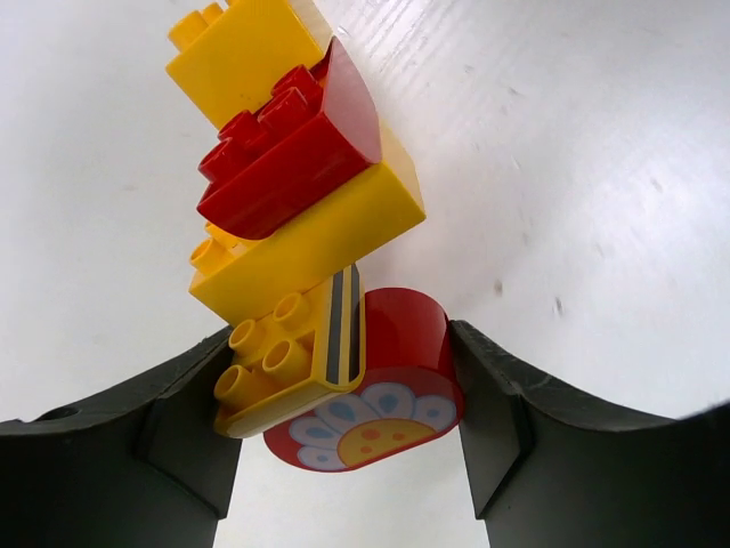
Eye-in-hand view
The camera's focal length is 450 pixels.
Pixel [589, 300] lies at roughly 7.5 inches from the camera.
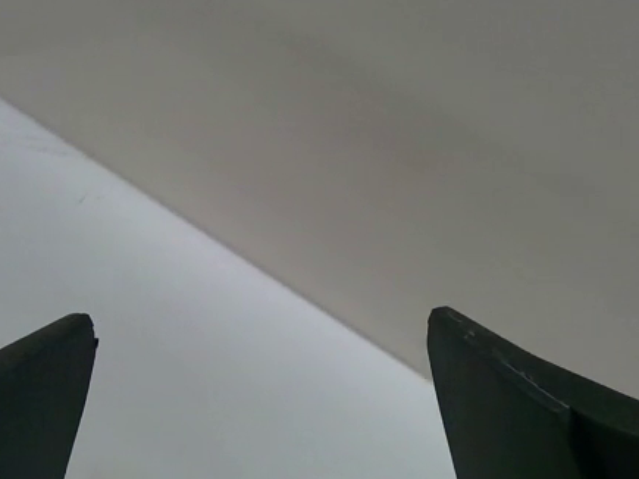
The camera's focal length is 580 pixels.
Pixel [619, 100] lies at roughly 16.6 inches from the camera.
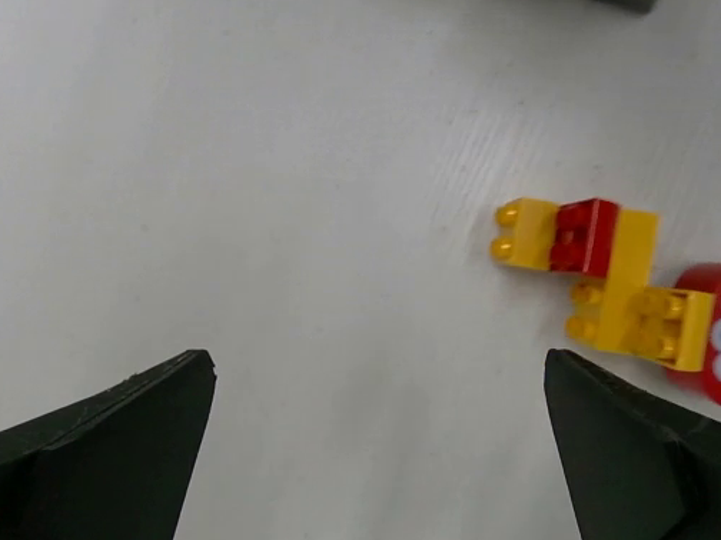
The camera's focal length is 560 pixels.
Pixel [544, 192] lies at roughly 11.1 inches from the camera.
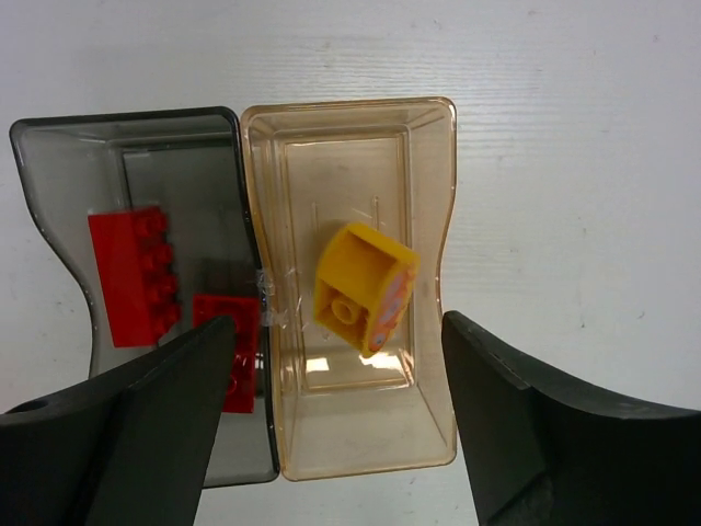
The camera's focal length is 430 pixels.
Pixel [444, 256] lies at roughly 9.5 inches from the camera.
